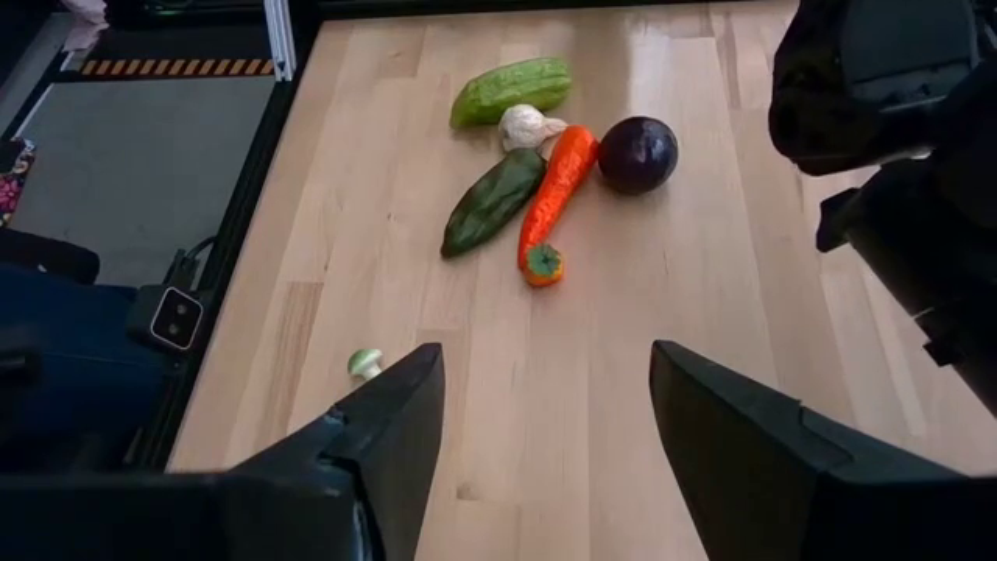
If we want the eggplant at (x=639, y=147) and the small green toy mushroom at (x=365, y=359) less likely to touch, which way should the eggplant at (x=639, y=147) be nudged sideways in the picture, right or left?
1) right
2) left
1) right
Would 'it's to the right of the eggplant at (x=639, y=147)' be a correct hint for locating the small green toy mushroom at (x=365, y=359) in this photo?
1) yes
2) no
2) no
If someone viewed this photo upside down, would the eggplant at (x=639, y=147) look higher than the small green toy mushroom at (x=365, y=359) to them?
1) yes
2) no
2) no
